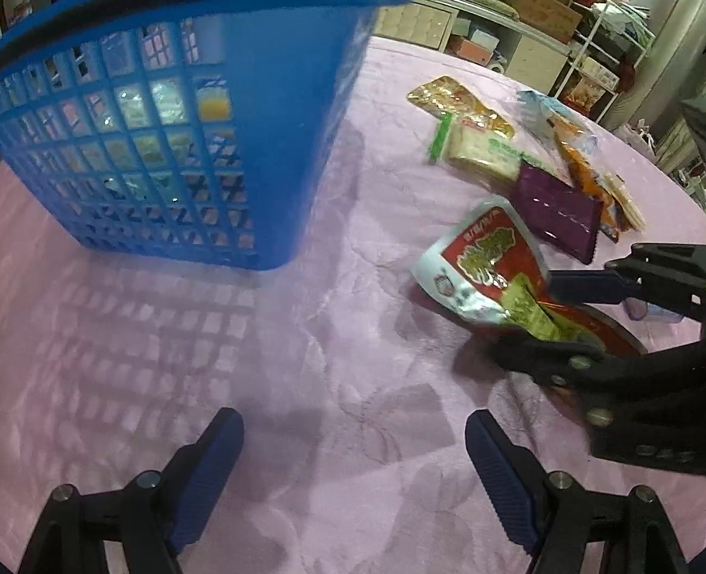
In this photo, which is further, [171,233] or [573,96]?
[573,96]

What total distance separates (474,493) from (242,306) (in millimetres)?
130

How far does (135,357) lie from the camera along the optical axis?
0.393 ft

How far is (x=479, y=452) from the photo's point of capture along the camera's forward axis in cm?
9.2

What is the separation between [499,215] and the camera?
138mm

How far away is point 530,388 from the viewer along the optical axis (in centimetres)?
14.2

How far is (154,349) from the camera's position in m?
0.123

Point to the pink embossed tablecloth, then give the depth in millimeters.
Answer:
(293, 499), 105 millimeters

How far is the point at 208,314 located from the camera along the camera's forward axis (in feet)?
0.444

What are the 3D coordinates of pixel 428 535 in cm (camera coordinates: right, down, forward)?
(3.1, 9.9, 10.3)

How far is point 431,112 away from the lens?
0.248 meters

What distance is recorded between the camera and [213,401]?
0.387 ft

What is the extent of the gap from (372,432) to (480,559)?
0.079 m

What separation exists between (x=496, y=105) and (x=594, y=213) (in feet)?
0.580

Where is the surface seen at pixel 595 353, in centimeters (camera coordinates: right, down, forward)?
(8.8, 2.1, 9.5)

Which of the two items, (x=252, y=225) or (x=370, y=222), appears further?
(x=370, y=222)

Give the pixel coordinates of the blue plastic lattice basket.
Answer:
[174, 136]

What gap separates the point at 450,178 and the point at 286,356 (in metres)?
0.156
